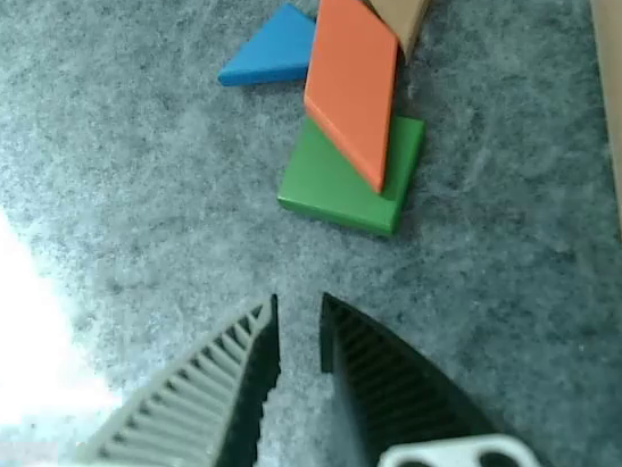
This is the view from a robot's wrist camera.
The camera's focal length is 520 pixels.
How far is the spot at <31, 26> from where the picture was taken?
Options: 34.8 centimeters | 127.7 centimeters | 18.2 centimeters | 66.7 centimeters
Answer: 18.2 centimeters
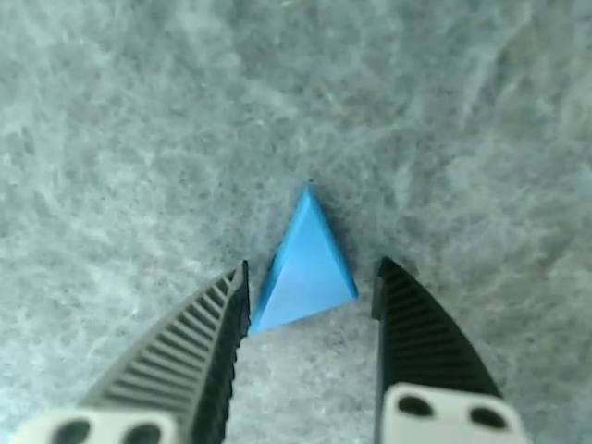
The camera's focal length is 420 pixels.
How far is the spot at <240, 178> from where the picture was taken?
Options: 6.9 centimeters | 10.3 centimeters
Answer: 10.3 centimeters
